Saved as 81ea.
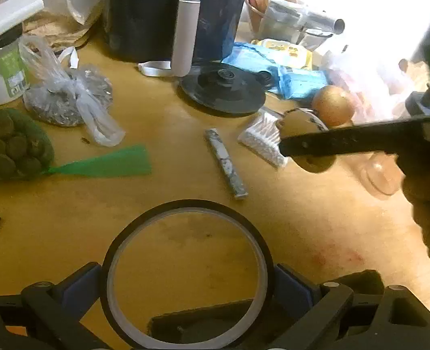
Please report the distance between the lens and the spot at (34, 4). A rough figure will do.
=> 31 cm
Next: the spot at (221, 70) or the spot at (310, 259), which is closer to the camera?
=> the spot at (310, 259)
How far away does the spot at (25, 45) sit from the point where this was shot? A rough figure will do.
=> 32 cm
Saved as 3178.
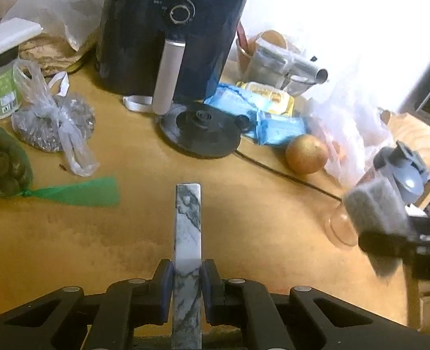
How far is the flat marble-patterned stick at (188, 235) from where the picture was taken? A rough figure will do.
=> 13 cm
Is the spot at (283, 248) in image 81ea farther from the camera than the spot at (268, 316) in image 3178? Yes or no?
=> yes
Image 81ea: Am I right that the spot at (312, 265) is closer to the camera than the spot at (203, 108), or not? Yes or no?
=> yes
